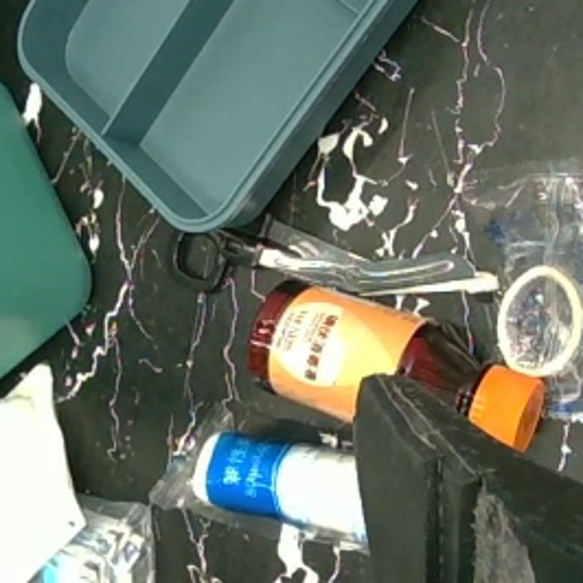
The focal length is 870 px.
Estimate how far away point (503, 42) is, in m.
0.310
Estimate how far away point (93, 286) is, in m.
0.419
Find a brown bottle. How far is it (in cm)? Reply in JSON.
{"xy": [316, 338], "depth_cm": 30.1}
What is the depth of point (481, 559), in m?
0.083
